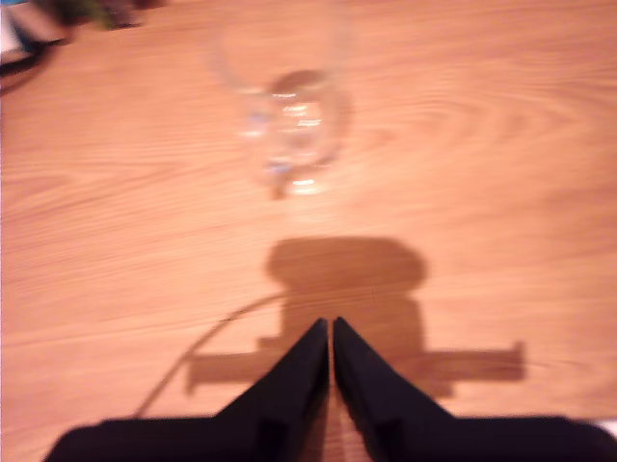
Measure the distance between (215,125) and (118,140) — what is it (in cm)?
7.1

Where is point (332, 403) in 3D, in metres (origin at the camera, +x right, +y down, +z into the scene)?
(0.007, 0.093, 0.248)

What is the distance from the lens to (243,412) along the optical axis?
0.265 feet

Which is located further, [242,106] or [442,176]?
[242,106]

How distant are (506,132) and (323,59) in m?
0.143

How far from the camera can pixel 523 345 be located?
255 millimetres

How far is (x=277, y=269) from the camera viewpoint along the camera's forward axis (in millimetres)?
279

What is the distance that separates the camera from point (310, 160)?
303mm

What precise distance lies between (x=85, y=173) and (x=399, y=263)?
22.8cm

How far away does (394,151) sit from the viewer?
0.301 metres

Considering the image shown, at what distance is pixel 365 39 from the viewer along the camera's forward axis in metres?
0.334

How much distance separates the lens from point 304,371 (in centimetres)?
9.7

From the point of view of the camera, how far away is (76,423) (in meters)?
0.257

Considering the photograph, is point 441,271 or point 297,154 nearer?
point 441,271

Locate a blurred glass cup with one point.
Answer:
(288, 134)

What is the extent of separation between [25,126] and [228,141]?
15.5 centimetres

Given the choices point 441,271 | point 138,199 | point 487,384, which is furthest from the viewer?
point 138,199

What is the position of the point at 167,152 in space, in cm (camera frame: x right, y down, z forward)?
(-10.8, -6.3, 31.2)
